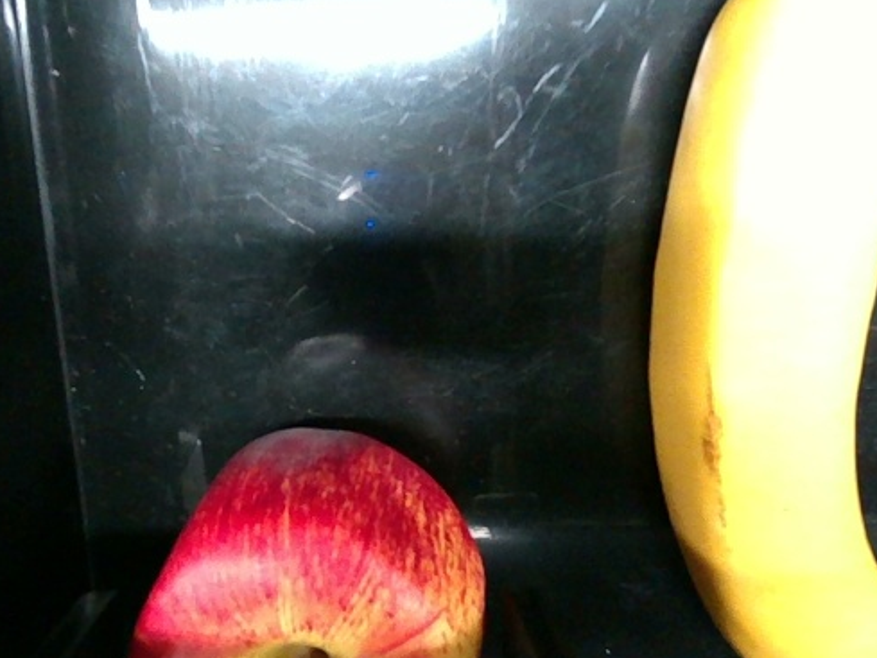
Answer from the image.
**Suppose something hits the banana on the side opposite the apple. Does the banana move right or left in the image?**
left

**Suppose a hand passes sideways just in front of the lens, blocking the banana earlier than the apple. From which side, right or left, did it enter?**
right

**If a horizontal line sweeps down the photo from its top edge, which would it touch first, the banana or the apple?**
the banana

